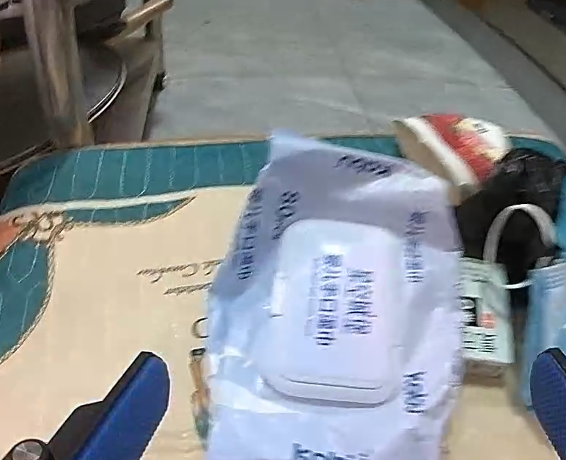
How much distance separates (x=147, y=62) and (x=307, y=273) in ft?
2.121

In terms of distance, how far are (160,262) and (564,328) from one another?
0.226 meters

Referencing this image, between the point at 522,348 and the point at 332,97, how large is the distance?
2.438ft

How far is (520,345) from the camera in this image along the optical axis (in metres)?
0.231

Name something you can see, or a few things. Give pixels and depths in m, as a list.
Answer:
- white wet-wipe pack (333, 318): 0.205 m

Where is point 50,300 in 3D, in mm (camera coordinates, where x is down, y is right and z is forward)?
(41, -140, 241)

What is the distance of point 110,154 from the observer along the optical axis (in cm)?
32.6

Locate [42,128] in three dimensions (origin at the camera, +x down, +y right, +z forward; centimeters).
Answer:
(-9.3, -22.8, 37.2)

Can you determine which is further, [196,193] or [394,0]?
[394,0]

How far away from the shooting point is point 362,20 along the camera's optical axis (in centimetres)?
125.7

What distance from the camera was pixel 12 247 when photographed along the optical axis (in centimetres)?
26.5

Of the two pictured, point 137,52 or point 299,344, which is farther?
point 137,52

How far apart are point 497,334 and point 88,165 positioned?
0.974 feet

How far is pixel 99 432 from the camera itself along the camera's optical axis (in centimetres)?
7.8

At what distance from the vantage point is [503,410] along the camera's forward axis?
0.668 feet

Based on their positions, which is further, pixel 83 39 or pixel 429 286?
pixel 83 39

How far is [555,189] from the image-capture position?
0.215m

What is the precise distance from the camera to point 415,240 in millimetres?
240
